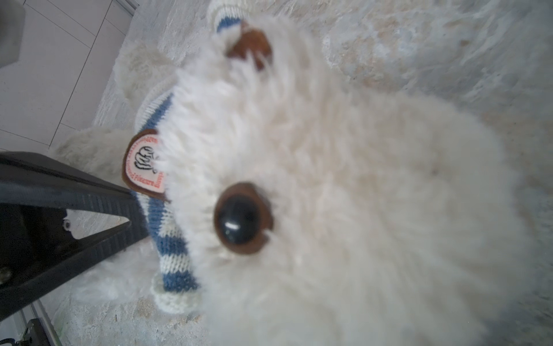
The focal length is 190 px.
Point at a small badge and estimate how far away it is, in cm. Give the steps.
Position in the image: (143, 178)
Edge pixels: (140, 131), (144, 193)
Apparent size = √((144 − 140)² + (193 − 131)²) = 62 px
Physical size ≈ 3.3 cm
Depth = focal length × physical size / apparent size = 190 × 3.3 / 62 = 10.1 cm
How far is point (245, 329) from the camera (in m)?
0.060
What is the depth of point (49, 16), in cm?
47.6
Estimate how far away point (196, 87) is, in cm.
6.3
